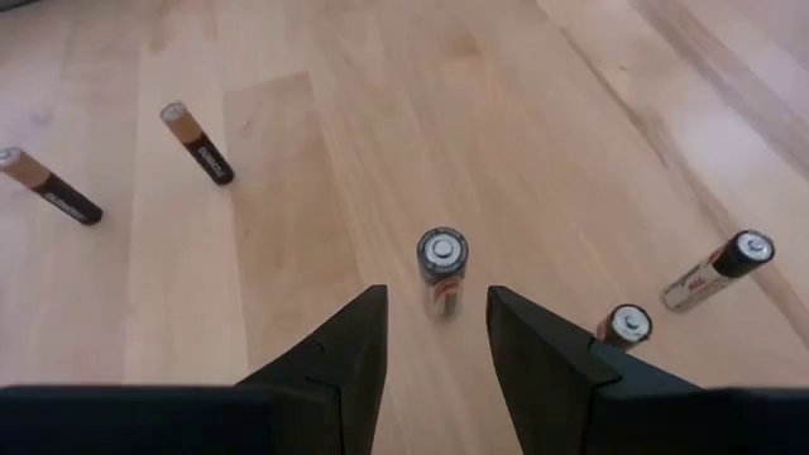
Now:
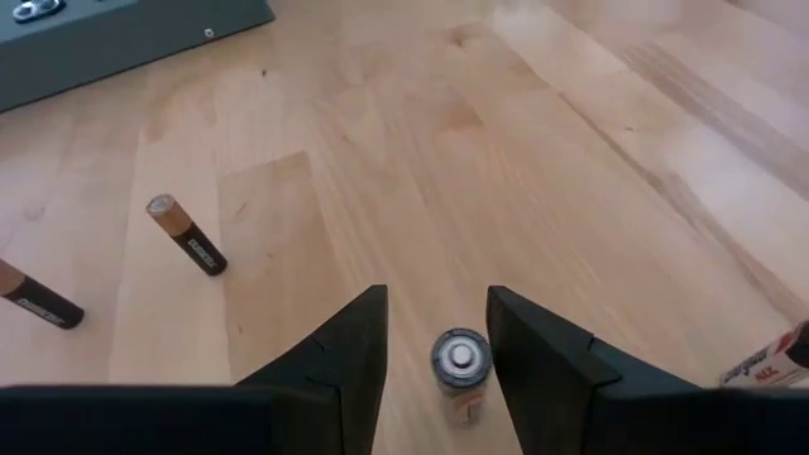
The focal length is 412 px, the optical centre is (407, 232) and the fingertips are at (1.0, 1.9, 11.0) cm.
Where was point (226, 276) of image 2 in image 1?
[234, 186]
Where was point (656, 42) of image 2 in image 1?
out of view
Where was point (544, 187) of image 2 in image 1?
[534, 120]
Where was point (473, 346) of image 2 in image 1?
[453, 242]
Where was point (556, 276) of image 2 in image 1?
[536, 202]
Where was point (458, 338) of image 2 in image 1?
[441, 235]
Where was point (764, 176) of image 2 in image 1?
[738, 123]
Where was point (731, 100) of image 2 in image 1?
[724, 46]
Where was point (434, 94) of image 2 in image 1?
[437, 20]
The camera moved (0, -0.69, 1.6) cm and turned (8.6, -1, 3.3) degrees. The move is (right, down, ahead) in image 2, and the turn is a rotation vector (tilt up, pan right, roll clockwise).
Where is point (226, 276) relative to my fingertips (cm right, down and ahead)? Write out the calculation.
Match in image 1: (234, 186)
Lens distortion: small
Corrected for the turn = (234, 186) rotated by (-8.6, 1, -3.3) degrees = (242, 258)
Shift in y = 258 - 276 = -18 px
Pixels from centre = 258 - 232 = 26 px
Depth = (focal length × move down - pixels from centre × move ahead) / shift = (412 × (-0.69) - 26 × 1.6) / (-18) = (-284.28 - 41.6) / (-18) = -325.88 / (-18) = 18.1 cm
Right of the camera = (x - centre x) × depth / focal length = (226 - 407) × 18.1 / 412 = -8.0 cm
Down from the camera = (y - centre y) × depth / focal length = (276 - 232) × 18.1 / 412 = 1.9 cm
Offset = (right, down, depth) - fingertips = (-8.0, 1.9, 18.1) - (1.0, 1.9, 11.0) = (-9.0, 0.0, 7.1) cm
Between the fingers? no
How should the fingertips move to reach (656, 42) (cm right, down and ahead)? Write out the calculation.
Match in image 1: out of view, so can't triangulate
Depth ≈ 24.0 cm
Right of the camera ≈ 14.7 cm
Down from the camera ≈ -11.2 cm
Offset = (right, down, depth) - fingertips = (14.7, -11.2, 24.0) - (1.0, 1.9, 11.0) = (13.7, -13.1, 13.0) cm
Between the fingers? no
